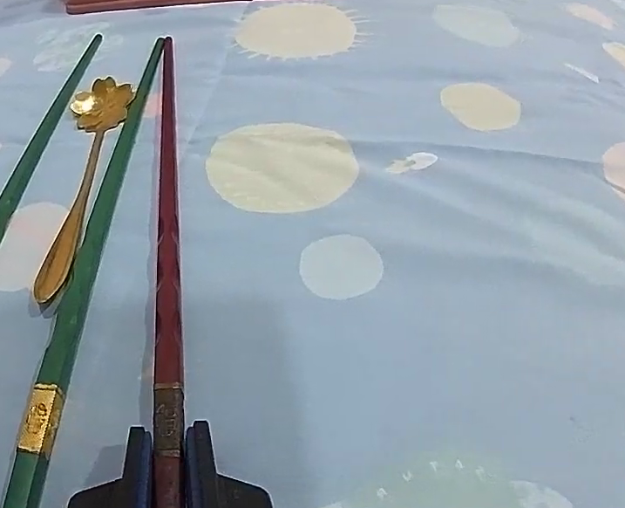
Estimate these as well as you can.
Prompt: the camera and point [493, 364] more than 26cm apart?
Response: Nope

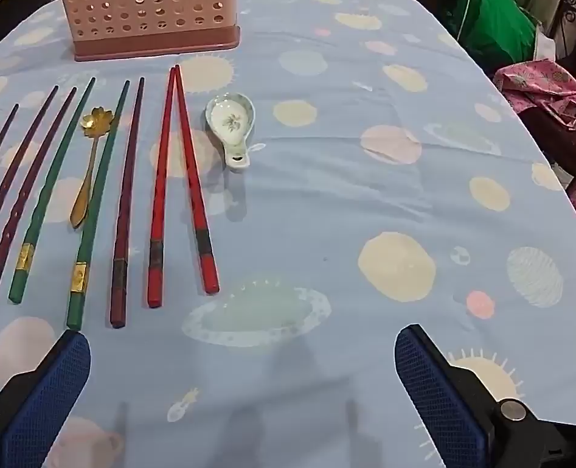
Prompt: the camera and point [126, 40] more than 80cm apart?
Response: Nope

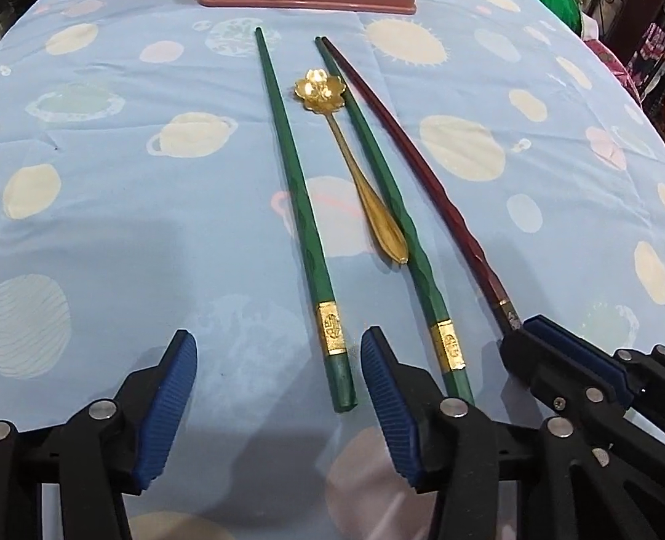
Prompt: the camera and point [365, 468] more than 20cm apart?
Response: Nope

